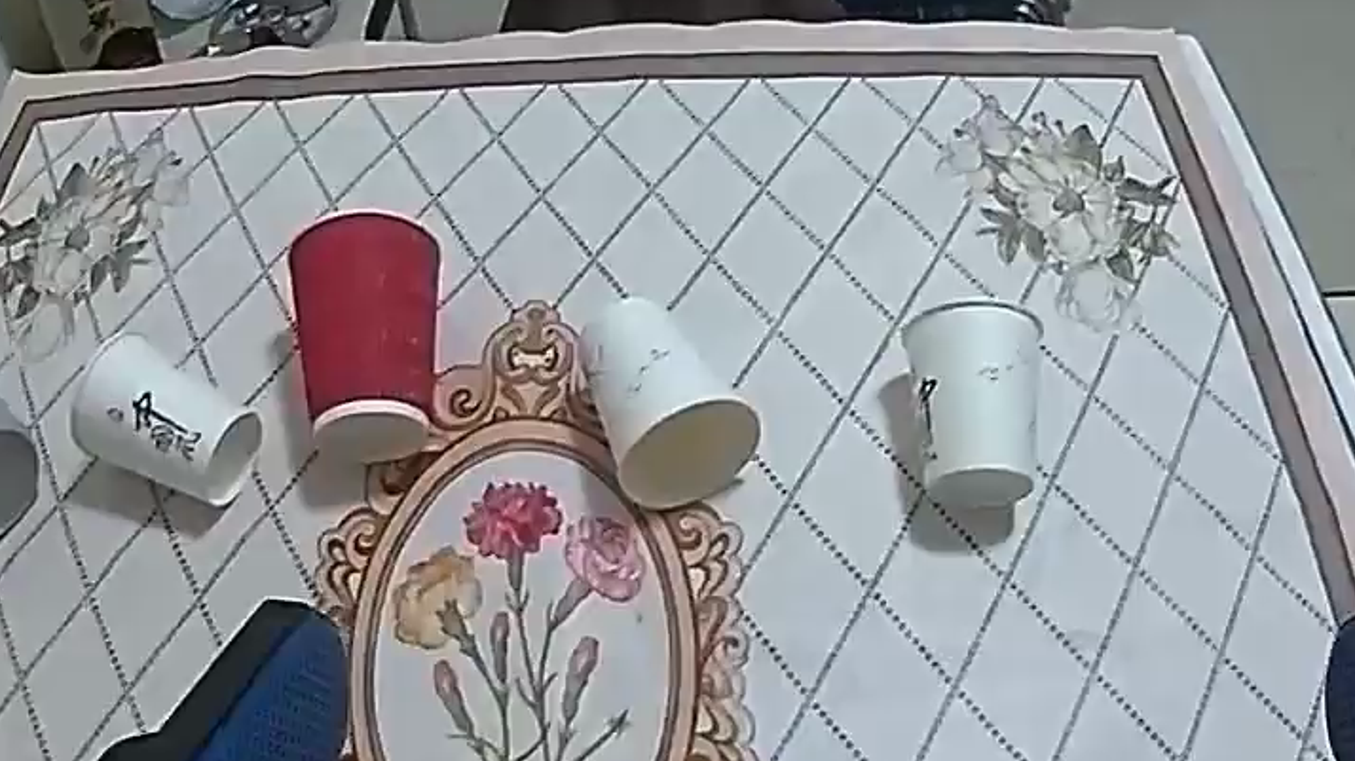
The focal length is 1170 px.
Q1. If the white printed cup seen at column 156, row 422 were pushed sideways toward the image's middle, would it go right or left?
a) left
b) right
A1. b

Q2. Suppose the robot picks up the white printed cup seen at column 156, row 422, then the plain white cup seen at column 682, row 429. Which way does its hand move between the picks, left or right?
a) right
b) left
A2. a

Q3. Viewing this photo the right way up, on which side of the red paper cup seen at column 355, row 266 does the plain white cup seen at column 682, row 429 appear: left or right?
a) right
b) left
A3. a

